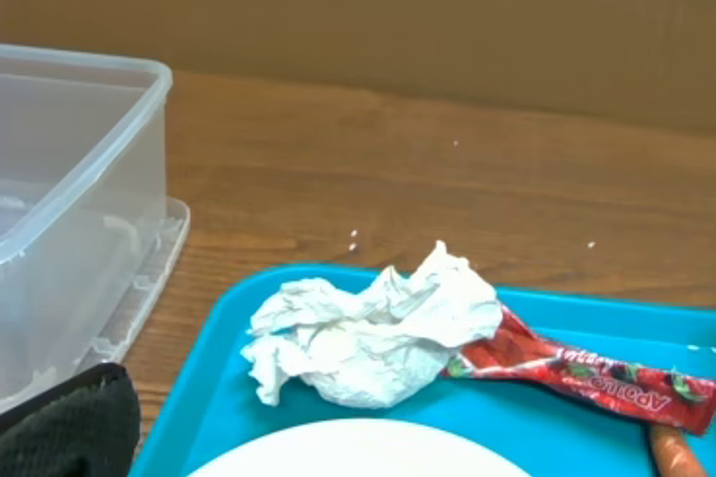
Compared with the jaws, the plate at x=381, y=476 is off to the left.
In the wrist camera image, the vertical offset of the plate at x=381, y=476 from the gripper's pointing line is 14.1cm down.
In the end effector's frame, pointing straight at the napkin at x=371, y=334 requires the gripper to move down.
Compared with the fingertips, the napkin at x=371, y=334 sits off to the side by 3.0cm left.
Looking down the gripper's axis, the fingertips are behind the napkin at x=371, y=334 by 14.7cm.
